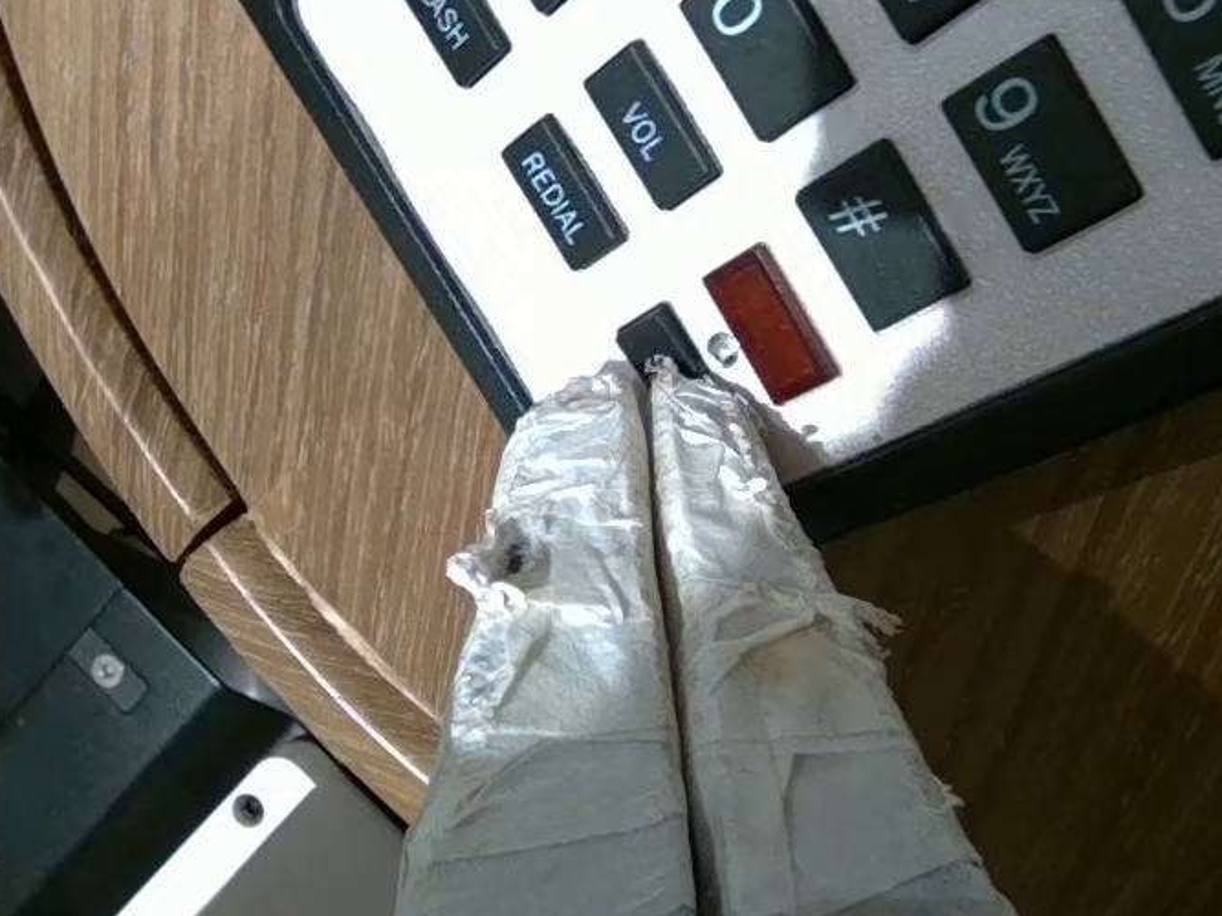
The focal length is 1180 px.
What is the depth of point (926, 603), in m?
0.16
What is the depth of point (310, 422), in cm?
19.3
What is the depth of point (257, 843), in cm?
38.1
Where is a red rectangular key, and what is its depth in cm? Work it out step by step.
Location: (768, 325)
Opposite edges: (733, 261), (807, 389)
Span in pixels = √((807 − 733)² + (389 − 261)²) = 148 px
True span ≈ 1.5 cm
Depth = focal length × true span ÷ span in pixels = 1180 × 1.5 ÷ 148 = 12.0 cm
